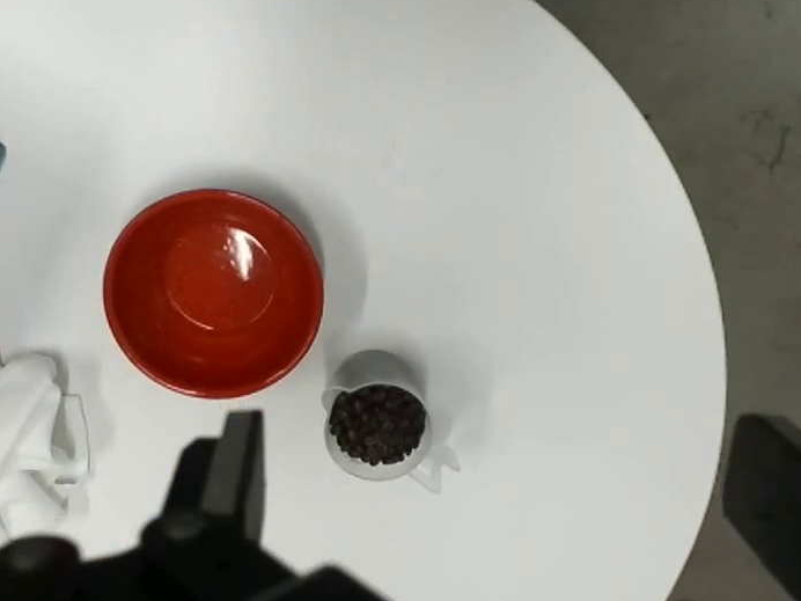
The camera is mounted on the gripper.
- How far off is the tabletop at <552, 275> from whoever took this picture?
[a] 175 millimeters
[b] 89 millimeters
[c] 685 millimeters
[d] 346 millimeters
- c
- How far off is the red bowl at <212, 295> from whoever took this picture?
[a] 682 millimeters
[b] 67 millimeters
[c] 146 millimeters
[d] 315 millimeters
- a
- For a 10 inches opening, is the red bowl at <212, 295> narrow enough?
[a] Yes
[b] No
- a
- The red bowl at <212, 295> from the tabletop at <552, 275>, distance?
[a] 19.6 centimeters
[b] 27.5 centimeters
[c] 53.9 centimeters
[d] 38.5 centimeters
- b
